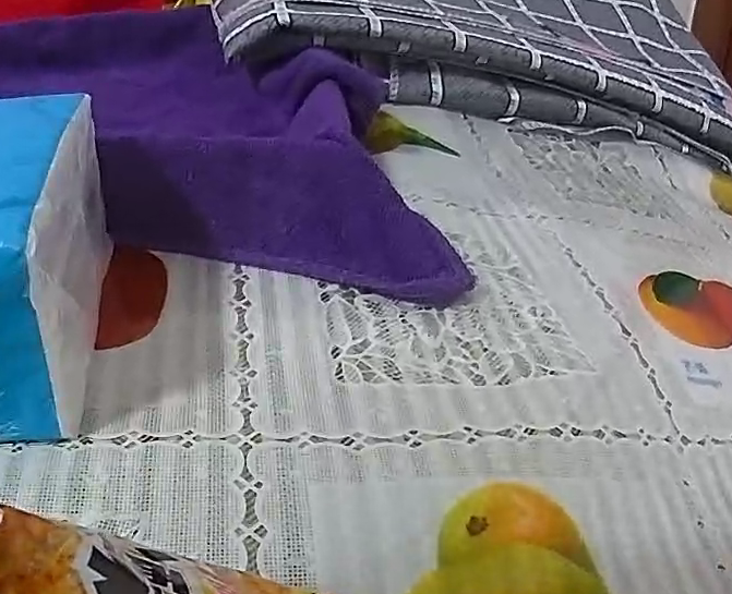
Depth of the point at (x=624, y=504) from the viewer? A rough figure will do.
about 0.16 meters
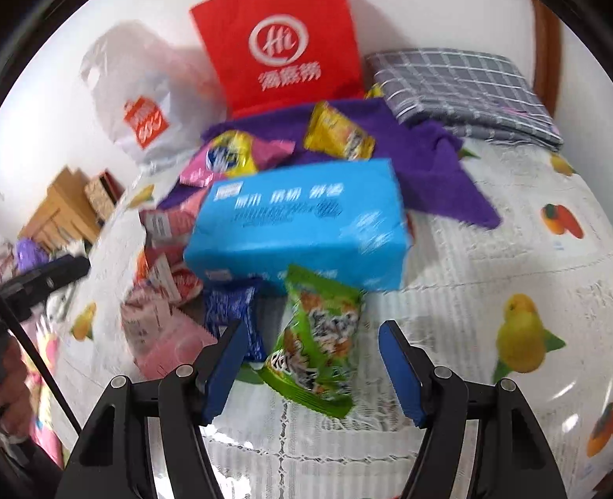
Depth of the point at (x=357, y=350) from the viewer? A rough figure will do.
about 0.15 meters
